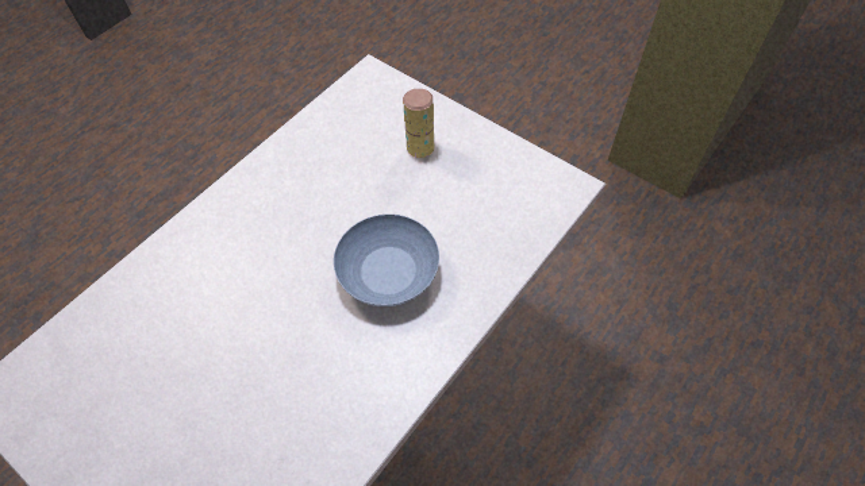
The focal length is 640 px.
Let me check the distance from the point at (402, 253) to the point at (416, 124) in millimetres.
230 millimeters.
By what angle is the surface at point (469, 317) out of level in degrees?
0 deg.
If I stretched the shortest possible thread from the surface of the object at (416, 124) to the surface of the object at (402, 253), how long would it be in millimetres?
162 millimeters.
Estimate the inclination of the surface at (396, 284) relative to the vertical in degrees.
89 deg.
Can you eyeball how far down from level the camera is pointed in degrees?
58 deg.
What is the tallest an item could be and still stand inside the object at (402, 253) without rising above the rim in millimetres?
41 millimeters.
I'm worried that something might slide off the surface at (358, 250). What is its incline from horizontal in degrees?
34 deg.
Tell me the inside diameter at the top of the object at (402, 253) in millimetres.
168 millimeters.
